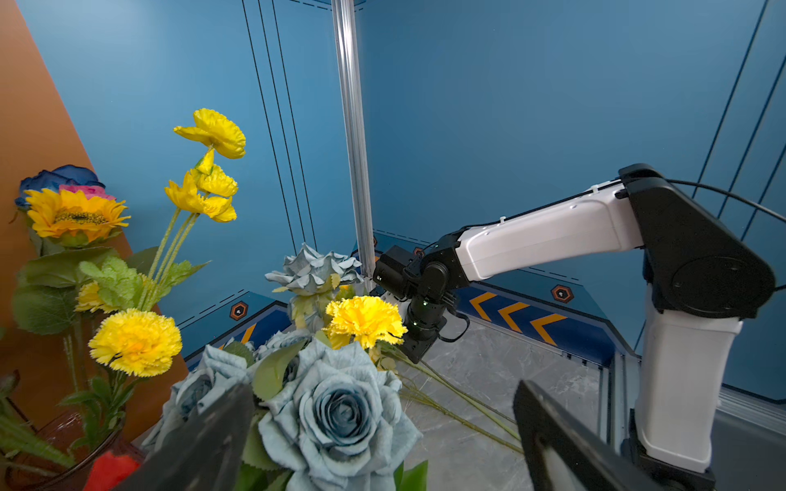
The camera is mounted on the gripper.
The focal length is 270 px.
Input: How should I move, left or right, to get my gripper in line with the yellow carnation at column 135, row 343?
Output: Left
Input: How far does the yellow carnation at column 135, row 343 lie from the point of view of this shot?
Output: 260 mm
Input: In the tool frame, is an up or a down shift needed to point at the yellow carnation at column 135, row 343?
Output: Down
